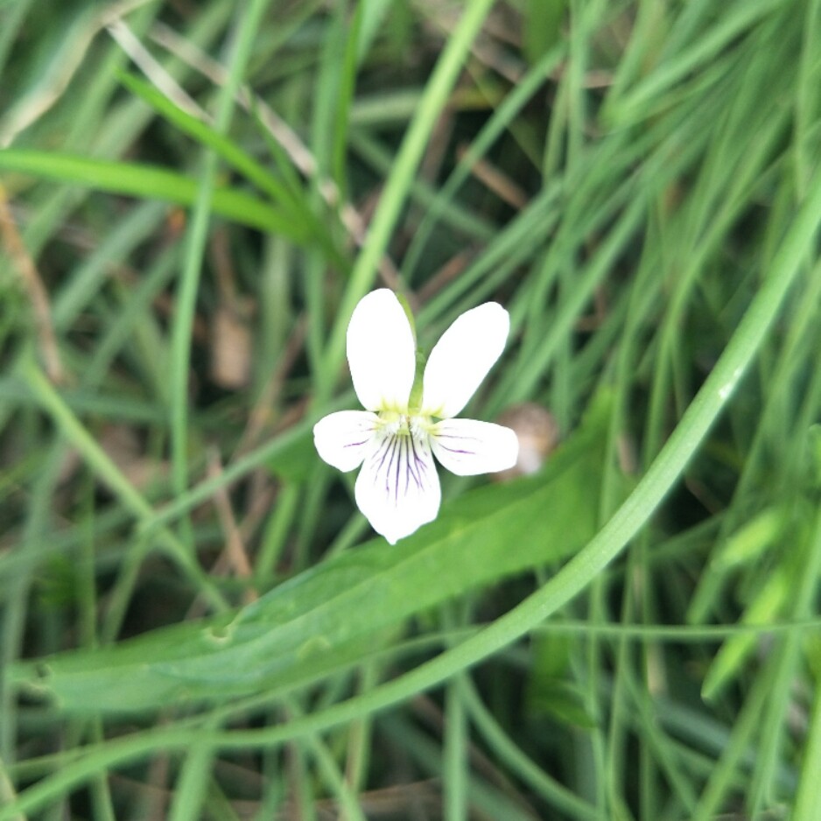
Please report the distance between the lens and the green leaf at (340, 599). 10.5 centimeters
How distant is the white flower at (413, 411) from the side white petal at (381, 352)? 0.7 centimeters
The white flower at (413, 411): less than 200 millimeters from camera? yep
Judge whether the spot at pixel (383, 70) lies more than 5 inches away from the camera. yep
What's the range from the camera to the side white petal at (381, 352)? 9.9 centimeters
